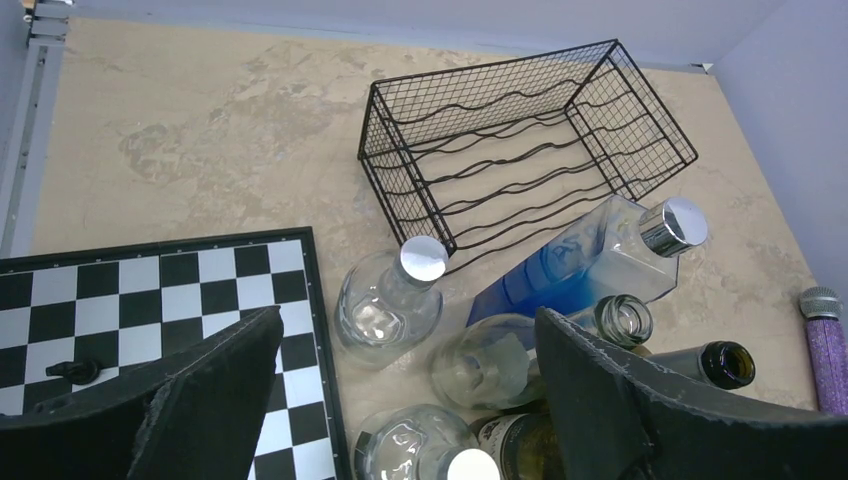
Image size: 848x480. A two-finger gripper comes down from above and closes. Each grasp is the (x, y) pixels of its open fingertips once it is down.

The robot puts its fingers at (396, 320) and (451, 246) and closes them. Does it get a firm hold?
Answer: Yes

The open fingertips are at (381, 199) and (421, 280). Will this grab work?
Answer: No

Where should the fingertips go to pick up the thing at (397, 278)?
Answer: [[379, 247], [452, 286]]

